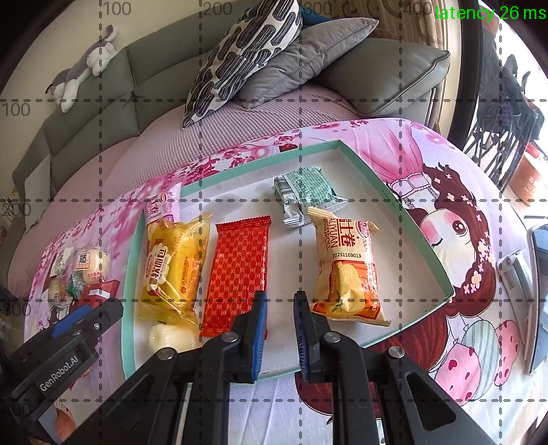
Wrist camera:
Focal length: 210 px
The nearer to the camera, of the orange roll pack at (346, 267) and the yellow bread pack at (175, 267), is the orange roll pack.
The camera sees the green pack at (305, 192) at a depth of 20.2 cm.
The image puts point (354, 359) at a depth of 6.3 cm.
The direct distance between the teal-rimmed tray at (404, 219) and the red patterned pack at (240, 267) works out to 16.1 cm.
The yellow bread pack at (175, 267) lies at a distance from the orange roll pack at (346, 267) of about 13.3 cm.
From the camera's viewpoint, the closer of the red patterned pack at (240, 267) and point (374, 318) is point (374, 318).
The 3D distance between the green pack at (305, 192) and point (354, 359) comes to 16.6 cm.
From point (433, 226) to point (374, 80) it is 35.1 cm.
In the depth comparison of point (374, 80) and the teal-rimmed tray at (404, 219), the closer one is the teal-rimmed tray at (404, 219).
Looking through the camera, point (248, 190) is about 26.5 cm away.
